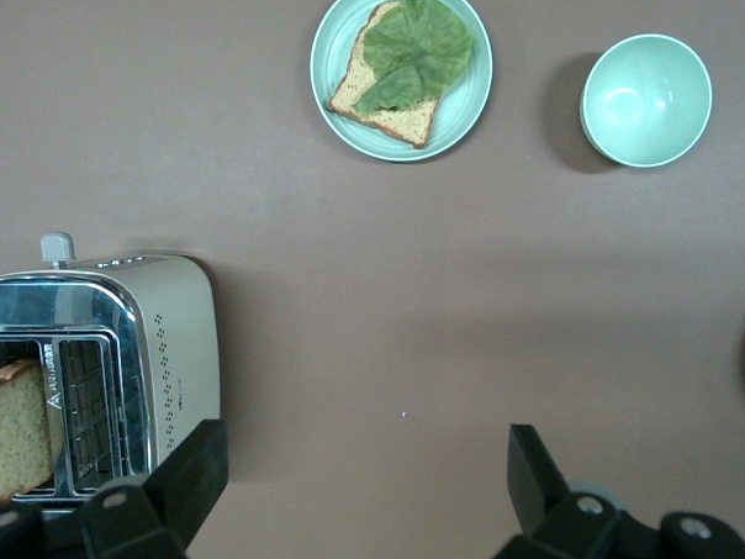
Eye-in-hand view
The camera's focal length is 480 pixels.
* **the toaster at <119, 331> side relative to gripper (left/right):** Left.
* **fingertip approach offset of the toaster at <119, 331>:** 230 mm.
